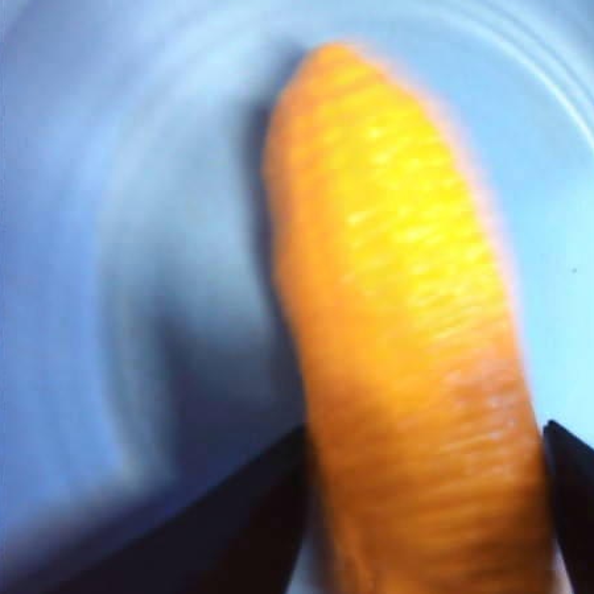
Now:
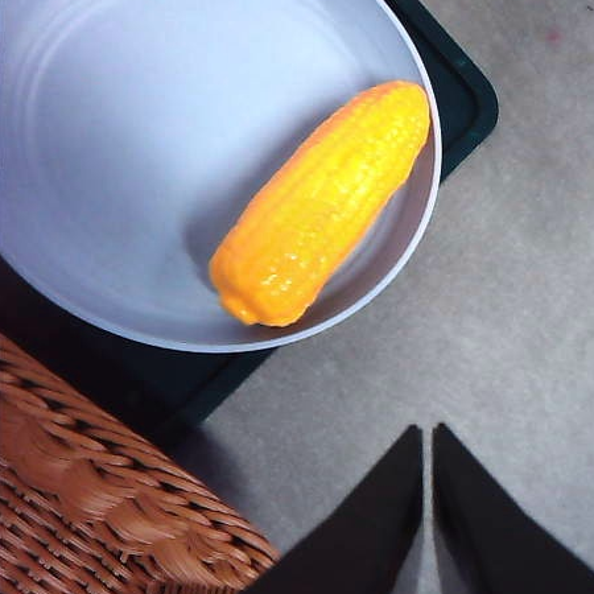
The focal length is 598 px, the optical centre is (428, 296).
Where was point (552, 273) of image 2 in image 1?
hidden
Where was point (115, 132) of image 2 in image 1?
out of view
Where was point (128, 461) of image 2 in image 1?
out of view
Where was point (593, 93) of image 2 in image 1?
hidden
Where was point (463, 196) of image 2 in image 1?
hidden
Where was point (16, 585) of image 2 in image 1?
out of view
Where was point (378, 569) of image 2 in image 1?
on the gripper
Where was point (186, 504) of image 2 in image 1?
out of view
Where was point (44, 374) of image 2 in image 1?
out of view
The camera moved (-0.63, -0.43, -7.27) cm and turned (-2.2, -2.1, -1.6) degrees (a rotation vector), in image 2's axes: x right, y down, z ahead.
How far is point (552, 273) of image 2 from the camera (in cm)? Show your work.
In image 1: hidden, so can't triangulate
Depth ≈ 34.1 cm
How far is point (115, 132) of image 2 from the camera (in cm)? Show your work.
In image 1: out of view, so can't triangulate
Depth ≈ 27.3 cm
